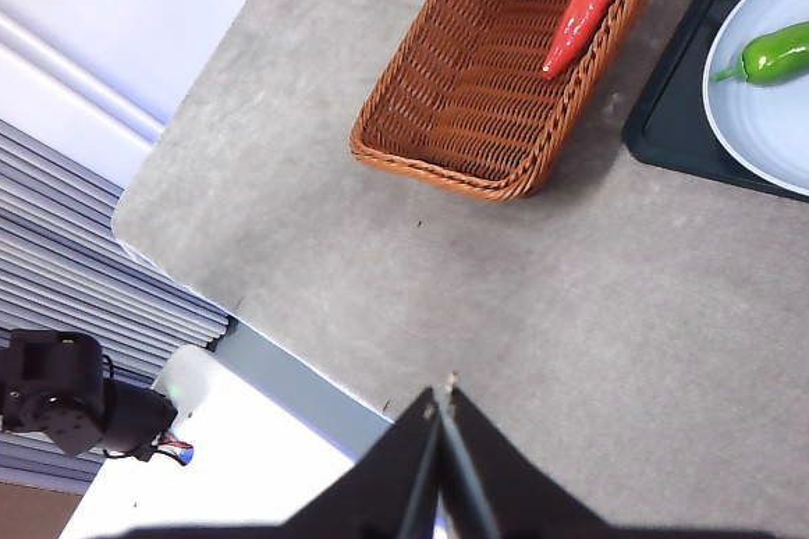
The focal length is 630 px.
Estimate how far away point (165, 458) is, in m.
0.584
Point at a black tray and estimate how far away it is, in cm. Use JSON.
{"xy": [667, 117], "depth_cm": 44.7}
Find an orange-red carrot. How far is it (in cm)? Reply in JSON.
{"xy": [584, 13], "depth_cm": 46.0}
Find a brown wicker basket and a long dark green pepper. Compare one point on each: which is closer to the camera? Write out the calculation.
Brown wicker basket: pixel (458, 105), depth: about 55.1 cm
Long dark green pepper: pixel (806, 45), depth: about 38.4 cm
Depths: 38.4 < 55.1
Answer: long dark green pepper
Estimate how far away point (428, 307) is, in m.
0.499
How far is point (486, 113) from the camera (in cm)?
52.8
